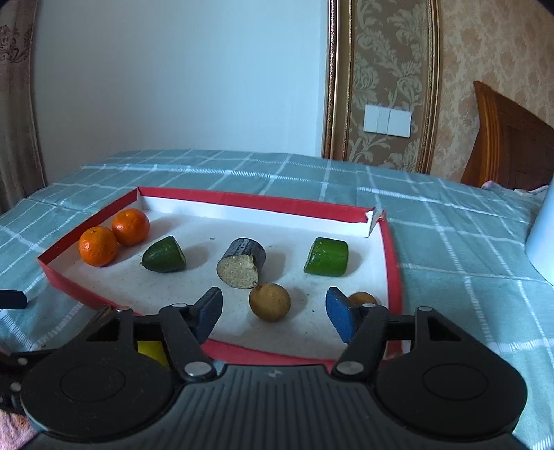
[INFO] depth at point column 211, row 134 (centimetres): 83
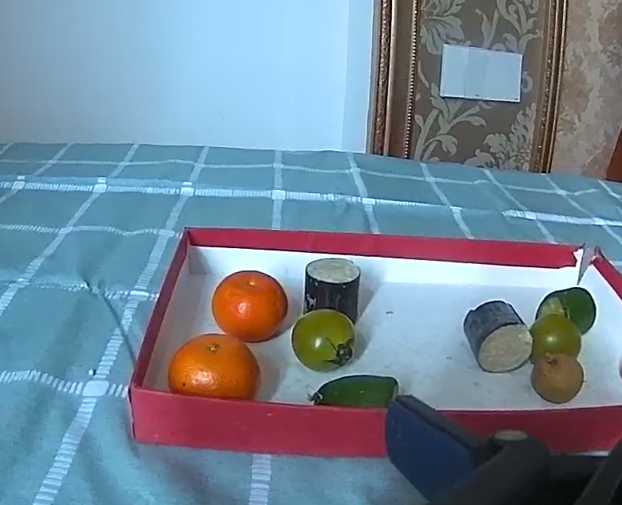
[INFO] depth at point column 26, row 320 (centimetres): 34
